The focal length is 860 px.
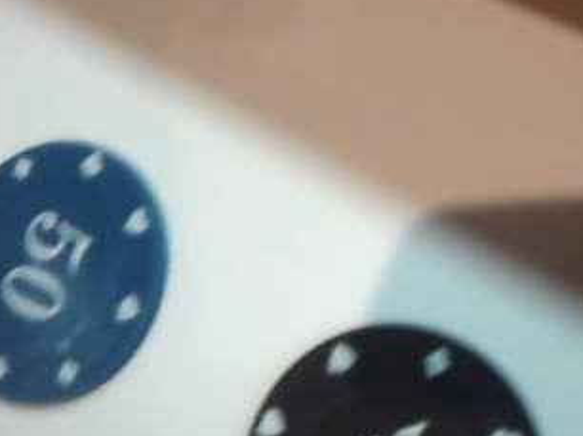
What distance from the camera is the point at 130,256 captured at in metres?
0.125

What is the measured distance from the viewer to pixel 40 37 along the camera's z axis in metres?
0.143

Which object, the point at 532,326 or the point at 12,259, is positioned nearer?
the point at 532,326

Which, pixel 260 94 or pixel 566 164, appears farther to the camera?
pixel 260 94

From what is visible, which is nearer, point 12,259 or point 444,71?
point 444,71

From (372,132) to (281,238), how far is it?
0.061 feet

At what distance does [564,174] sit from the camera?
0.337 ft

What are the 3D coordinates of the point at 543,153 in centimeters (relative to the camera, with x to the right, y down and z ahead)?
(3.1, -0.8, 10.5)

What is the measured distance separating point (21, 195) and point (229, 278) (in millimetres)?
38

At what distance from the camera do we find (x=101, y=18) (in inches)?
5.46

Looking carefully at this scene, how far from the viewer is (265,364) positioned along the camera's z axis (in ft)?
0.372

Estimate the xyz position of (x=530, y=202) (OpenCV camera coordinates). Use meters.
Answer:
(0.029, -0.002, 0.104)

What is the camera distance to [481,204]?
0.349 feet

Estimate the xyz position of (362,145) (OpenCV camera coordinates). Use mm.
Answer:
(9, -10, 115)

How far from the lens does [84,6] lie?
0.461 ft

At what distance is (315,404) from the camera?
0.355 ft

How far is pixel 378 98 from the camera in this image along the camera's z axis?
4.56 inches

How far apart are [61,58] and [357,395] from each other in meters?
0.072

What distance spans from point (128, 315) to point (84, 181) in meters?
0.022

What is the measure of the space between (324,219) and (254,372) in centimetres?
2.2
